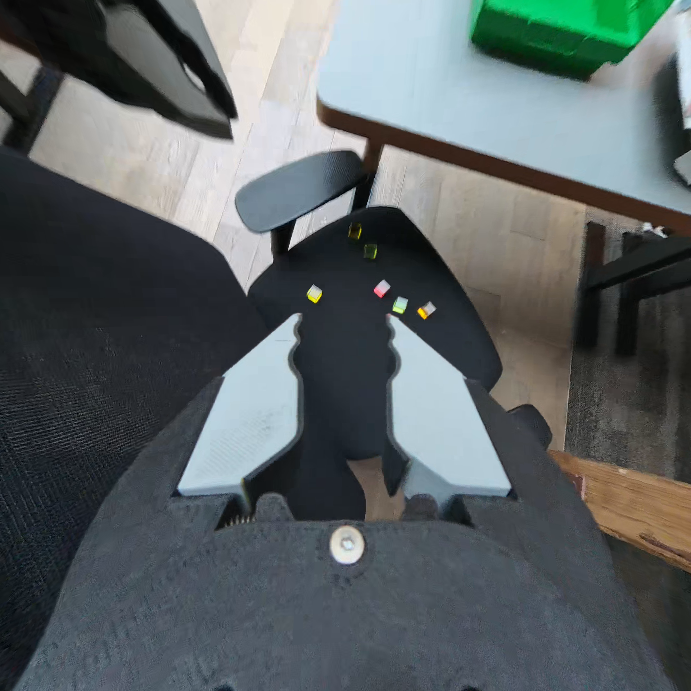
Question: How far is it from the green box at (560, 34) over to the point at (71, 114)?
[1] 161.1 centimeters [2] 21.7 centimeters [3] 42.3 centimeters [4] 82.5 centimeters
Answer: 1

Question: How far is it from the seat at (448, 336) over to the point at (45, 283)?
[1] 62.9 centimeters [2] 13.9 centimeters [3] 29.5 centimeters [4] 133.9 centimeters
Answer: 1

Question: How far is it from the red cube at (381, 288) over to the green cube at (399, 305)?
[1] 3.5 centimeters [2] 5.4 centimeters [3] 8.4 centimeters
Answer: 2

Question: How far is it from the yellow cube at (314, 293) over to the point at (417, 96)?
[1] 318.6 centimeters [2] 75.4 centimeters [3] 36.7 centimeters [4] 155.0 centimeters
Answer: 3

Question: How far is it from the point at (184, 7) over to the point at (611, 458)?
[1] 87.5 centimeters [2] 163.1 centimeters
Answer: 2

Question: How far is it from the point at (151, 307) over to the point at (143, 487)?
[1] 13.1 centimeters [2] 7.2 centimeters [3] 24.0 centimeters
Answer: 3

